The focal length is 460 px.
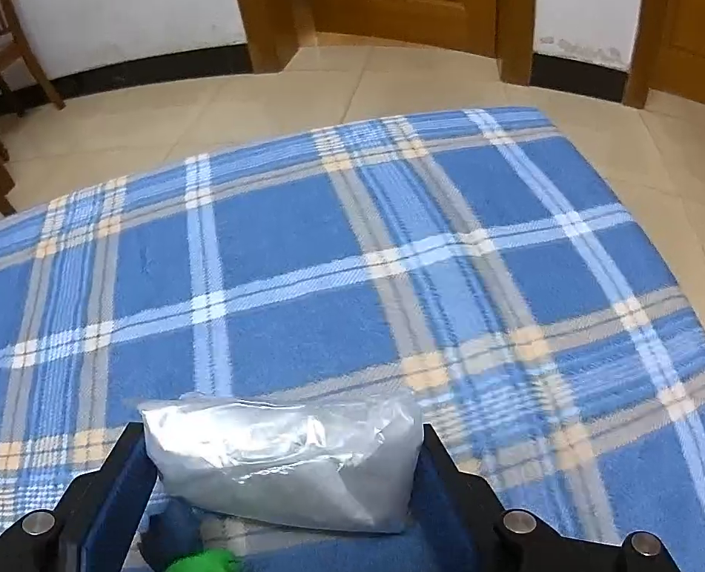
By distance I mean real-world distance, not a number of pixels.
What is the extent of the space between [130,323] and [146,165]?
4.143ft

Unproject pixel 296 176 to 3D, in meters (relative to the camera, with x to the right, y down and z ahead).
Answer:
(-0.025, -0.051, 0.210)

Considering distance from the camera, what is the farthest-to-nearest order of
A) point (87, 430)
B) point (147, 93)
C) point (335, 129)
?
1. point (147, 93)
2. point (335, 129)
3. point (87, 430)

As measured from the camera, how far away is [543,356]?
14.2cm

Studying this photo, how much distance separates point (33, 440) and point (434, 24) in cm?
180.2

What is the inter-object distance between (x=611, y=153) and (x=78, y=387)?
137.7 cm

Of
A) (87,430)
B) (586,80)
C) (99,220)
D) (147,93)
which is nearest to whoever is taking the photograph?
(87,430)

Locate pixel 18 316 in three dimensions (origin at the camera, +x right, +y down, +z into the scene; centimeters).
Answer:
(-15.2, 1.2, 16.9)

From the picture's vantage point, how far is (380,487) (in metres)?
0.097

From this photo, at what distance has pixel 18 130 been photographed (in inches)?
64.63

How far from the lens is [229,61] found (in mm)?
1539

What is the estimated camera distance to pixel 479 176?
20.1 centimetres

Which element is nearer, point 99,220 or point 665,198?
point 99,220

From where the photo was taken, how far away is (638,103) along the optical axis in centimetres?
129.0

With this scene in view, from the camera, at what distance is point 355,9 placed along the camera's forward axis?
1611 mm

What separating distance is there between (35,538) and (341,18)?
1974 mm

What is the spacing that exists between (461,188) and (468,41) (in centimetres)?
163.2

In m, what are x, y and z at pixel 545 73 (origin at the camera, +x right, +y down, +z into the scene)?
(0.668, -0.709, 1.330)

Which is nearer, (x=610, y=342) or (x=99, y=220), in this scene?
(x=610, y=342)

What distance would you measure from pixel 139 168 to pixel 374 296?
1300 millimetres

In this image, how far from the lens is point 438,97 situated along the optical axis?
133.6cm

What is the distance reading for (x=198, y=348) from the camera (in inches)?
6.03

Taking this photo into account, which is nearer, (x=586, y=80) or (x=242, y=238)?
(x=242, y=238)
